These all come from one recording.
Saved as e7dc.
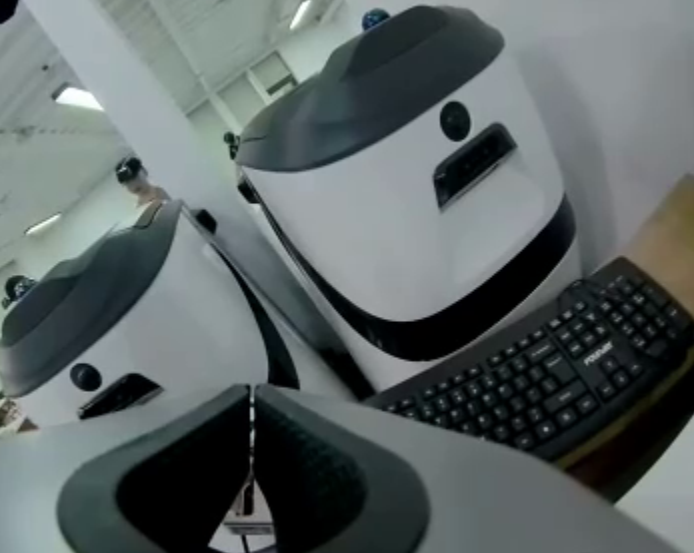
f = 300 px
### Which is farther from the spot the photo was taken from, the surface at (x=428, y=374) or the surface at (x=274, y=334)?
the surface at (x=274, y=334)

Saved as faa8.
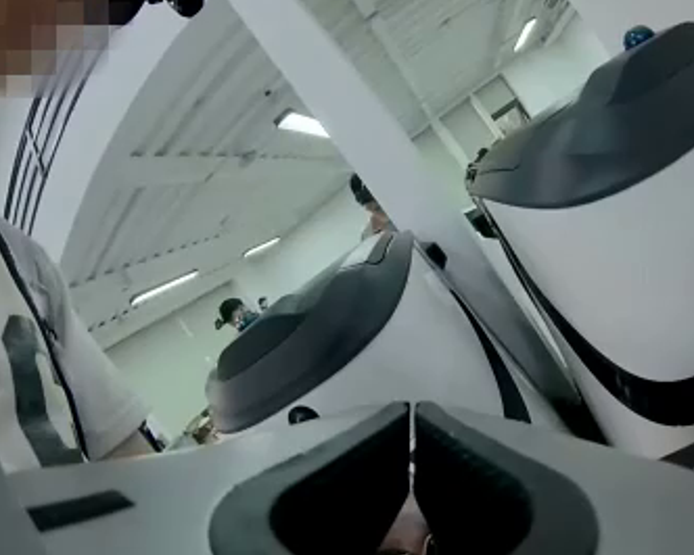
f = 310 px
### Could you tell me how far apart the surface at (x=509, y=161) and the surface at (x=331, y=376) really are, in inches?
roughly 16 inches

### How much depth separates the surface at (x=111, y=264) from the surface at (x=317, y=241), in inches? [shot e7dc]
roughly 5 inches

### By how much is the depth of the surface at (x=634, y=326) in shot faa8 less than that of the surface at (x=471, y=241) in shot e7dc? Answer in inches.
7 inches

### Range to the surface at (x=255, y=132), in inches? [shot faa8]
roughly 115 inches

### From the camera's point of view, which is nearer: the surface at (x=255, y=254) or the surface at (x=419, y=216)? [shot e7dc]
the surface at (x=419, y=216)

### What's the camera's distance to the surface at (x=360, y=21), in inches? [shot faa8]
roughly 89 inches

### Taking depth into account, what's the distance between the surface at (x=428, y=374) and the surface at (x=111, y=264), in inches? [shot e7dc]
roughly 19 inches

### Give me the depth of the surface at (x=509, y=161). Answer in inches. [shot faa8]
roughly 16 inches

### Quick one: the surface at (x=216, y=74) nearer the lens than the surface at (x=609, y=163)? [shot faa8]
nope

